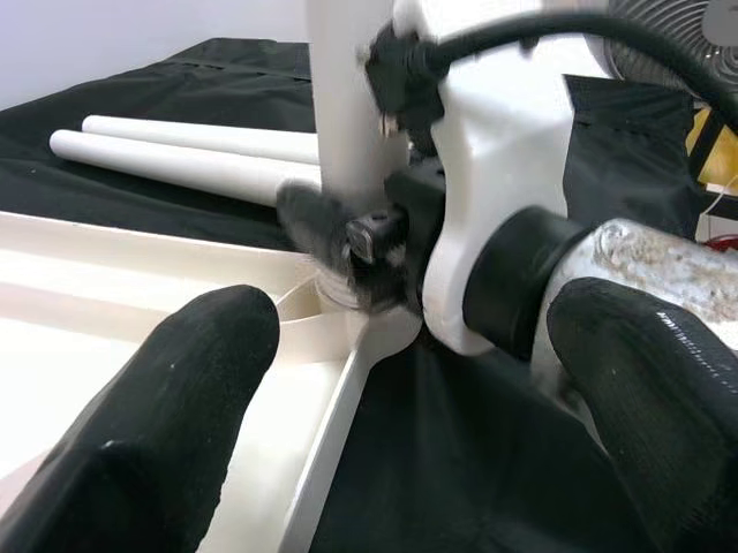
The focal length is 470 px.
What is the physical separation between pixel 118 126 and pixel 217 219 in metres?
0.14

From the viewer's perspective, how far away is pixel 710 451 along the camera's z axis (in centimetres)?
5.8

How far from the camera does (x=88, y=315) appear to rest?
0.815ft

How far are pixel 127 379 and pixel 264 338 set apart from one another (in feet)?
0.10

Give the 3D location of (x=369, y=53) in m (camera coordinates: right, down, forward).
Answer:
(0.000, -0.061, 0.130)

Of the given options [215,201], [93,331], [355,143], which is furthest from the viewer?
[215,201]

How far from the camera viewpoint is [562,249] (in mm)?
126

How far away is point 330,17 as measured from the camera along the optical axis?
13.9cm

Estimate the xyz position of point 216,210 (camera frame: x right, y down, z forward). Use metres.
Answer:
(-0.111, -0.045, 0.336)

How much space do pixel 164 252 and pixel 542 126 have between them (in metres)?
0.21

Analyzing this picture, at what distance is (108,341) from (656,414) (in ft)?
0.82

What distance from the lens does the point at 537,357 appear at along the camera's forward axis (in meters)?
0.13

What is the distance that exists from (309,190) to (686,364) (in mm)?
151

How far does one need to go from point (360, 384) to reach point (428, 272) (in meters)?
0.08

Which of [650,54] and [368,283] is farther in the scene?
[368,283]

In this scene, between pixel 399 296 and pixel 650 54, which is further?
pixel 399 296

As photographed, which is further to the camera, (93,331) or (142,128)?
(142,128)

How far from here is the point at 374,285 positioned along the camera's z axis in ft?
0.54

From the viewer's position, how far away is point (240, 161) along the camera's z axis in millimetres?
312

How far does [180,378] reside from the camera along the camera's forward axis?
6.5 centimetres

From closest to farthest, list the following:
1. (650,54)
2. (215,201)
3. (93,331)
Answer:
1. (650,54)
2. (93,331)
3. (215,201)

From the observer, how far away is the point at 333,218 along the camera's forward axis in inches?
6.58

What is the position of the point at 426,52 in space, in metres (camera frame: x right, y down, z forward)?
(0.013, -0.052, 0.110)
